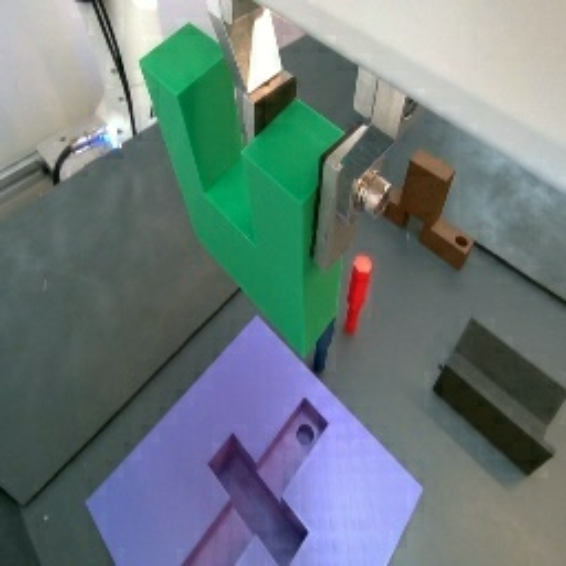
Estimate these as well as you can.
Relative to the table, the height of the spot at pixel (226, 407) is 5.4 cm.
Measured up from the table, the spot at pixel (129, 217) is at 11.4 cm.
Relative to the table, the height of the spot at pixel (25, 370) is 7.5 cm.
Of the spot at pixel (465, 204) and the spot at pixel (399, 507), the spot at pixel (399, 507) is higher.
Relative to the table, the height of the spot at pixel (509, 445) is 1.7 cm.
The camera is 40.1 cm above the table.
